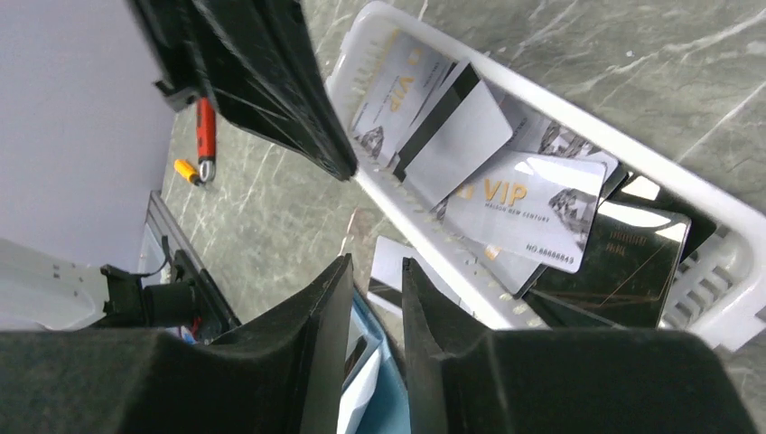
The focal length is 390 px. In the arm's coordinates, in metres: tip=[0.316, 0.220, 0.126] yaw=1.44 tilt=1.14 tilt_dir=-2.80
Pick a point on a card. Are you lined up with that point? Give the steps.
Card: at (522, 207)
Spot straight below the gripper: (504, 257)
Error right in the picture ≈ 0.012 m
Error up in the picture ≈ 0.028 m
Picture right, in the arm's axes = (cos(yaw), sin(yaw)) = (cos(1.44), sin(1.44)) = (0.130, 0.991)
Picture up, in the arm's axes = (-sin(yaw), cos(yaw)) = (-0.991, 0.130)
Move = error right × picture right + error up × picture up = 0.012 × (0.130, 0.991) + 0.028 × (-0.991, 0.130) = (-0.026, 0.016) m
Target = tip + move = (0.316, 0.220) + (-0.026, 0.016) = (0.290, 0.236) m
Distance to move = √((-0.026)² + 0.016²) = 0.031 m
Lined up (within 0.02 m)? 0.031 ≥ 0.02, so no
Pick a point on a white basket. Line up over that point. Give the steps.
White basket: at (705, 279)
Spot straight below the gripper: (504, 257)
Error right in the picture ≈ 0.087 m
Error up in the picture ≈ -0.008 m
Picture right, in the arm's axes = (cos(yaw), sin(yaw)) = (cos(1.44), sin(1.44)) = (0.130, 0.991)
Picture up, in the arm's axes = (-sin(yaw), cos(yaw)) = (-0.991, 0.130)
Move = error right × picture right + error up × picture up = 0.087 × (0.130, 0.991) + (-0.008) × (-0.991, 0.130) = (0.019, 0.085) m
Target = tip + move = (0.316, 0.220) + (0.019, 0.085) = (0.335, 0.305) m
Distance to move = √(0.019² + 0.085²) = 0.087 m
Lined up to begin with (within 0.02 m)? 0.087 ≥ 0.02, so no
